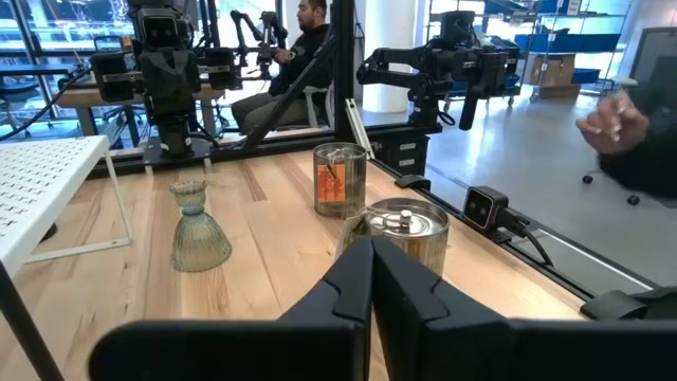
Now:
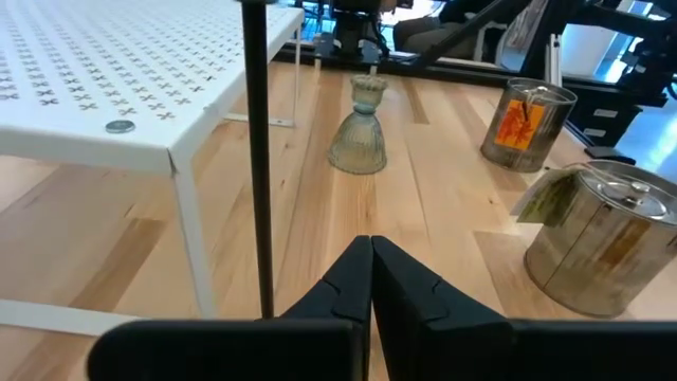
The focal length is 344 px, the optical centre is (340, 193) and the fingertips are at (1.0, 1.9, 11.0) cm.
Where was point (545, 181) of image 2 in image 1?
[347, 229]
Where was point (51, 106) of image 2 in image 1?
out of view
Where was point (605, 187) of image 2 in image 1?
[386, 221]
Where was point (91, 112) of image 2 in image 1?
out of view
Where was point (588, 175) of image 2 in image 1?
[372, 216]
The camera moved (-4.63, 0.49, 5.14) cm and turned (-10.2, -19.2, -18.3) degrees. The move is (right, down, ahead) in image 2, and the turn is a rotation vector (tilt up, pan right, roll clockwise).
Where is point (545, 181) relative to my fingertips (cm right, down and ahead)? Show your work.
In image 1: (347, 229)
Lens distortion: small
Corrected for the turn = (347, 229) rotated by (10.2, 19.2, 18.3) degrees = (463, 188)
Disparity in x = 463 - 545 = -82 px
Pixels from centre = 463 - 340 = 123 px
Depth = (focal length * move right - pixels from centre * move ahead) / disparity = (344 * (-4.63) - 123 * 5.14) / (-82) = (-1592.72 - 632.22) / (-82) = -2224.94 / (-82) = 27.1 cm
Right of the camera: about 16.3 cm
Down from the camera: about -1.0 cm
From the fingertips = (right, down, depth) - fingertips = (16.3, -1.0, 27.1) - (1.0, 1.9, 11.0) = (15.3, -2.9, 16.1) cm
Would closing now pinch that exact spot? no
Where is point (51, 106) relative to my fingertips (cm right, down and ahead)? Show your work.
In image 1: out of view, so can't triangulate
Depth: about 15.2 cm
Right of the camera: about -13.0 cm
Down from the camera: about -3.9 cm
From the fingertips = (right, down, depth) - fingertips = (-13.0, -3.9, 15.2) - (1.0, 1.9, 11.0) = (-14.0, -5.8, 4.2) cm
Would closing now pinch that exact spot? no
